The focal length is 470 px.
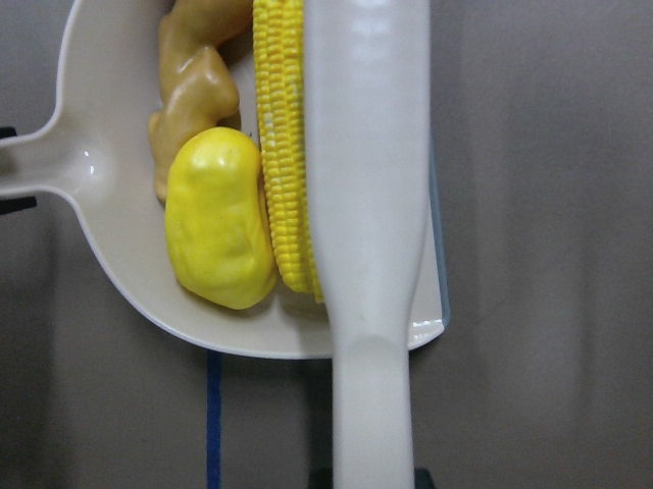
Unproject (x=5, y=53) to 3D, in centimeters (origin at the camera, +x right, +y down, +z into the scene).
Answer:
(-21.7, -12.8, 31.6)

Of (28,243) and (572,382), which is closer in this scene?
(572,382)

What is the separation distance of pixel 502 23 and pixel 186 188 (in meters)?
0.182

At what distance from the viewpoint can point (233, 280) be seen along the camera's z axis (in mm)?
233

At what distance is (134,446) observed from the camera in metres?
0.307

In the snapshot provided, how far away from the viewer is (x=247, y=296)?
240 millimetres

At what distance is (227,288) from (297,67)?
11.1cm

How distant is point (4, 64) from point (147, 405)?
24.8 centimetres

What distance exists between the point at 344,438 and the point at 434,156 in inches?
6.57

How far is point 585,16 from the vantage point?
0.772 ft

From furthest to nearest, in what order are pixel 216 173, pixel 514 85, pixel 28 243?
pixel 28 243 → pixel 514 85 → pixel 216 173

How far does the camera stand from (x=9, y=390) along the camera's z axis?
0.328 metres

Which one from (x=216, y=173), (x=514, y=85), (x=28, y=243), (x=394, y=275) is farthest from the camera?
(x=28, y=243)

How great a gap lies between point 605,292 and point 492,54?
136 millimetres

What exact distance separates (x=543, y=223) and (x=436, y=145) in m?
0.069

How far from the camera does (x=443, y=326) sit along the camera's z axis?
25.4 cm

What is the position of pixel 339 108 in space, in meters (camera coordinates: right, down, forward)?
(0.003, -0.040, 0.141)

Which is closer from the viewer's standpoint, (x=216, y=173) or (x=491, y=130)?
(x=216, y=173)

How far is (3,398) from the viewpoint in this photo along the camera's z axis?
330mm

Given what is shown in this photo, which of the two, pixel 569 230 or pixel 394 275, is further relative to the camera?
pixel 569 230

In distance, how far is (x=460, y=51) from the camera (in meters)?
0.249

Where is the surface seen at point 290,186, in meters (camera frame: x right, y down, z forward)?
(-0.018, -0.026, 0.222)

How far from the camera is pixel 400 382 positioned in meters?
0.136
